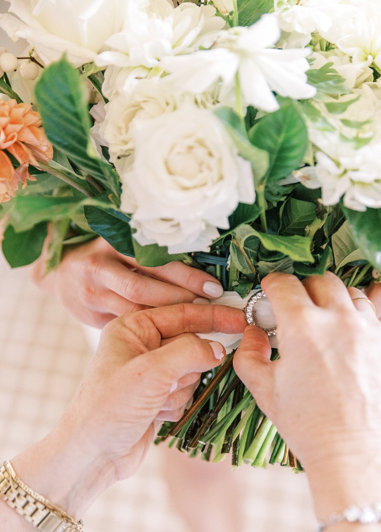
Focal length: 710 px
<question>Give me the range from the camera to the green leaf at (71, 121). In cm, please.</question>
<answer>38.5</answer>
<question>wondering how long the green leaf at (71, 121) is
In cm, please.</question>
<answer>7.8</answer>
